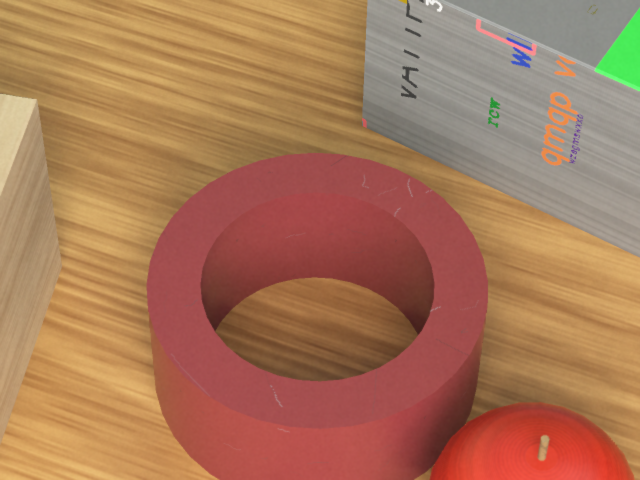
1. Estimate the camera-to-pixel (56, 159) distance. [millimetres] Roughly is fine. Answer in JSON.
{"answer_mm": 741}
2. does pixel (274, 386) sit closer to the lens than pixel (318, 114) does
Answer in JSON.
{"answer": true}
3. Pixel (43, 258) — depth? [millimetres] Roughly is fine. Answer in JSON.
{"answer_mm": 681}
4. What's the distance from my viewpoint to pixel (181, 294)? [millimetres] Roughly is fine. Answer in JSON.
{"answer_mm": 645}
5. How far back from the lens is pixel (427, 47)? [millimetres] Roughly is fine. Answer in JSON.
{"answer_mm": 699}
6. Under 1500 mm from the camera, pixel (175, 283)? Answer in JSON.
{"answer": true}
